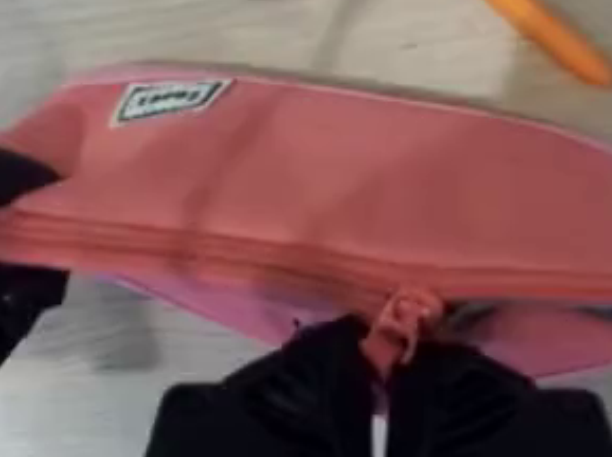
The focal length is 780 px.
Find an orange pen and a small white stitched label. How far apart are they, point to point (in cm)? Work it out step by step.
Orange pen: at (581, 64), depth ≈ 25.2 cm
Small white stitched label: at (151, 98), depth ≈ 24.4 cm
Difference in the image plane ≈ 13.8 cm
Depth difference = 25.2 - 24.4 = 0.8 cm
Distance = sqrt(difference in the image plane^2 + depth difference^2) = sqrt(13.8^2 + 0.8^2) = 13.8 cm
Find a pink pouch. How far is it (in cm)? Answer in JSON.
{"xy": [270, 197], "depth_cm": 21.5}
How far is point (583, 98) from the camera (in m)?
0.261
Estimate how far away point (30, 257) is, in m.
0.217
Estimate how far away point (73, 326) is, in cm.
31.7
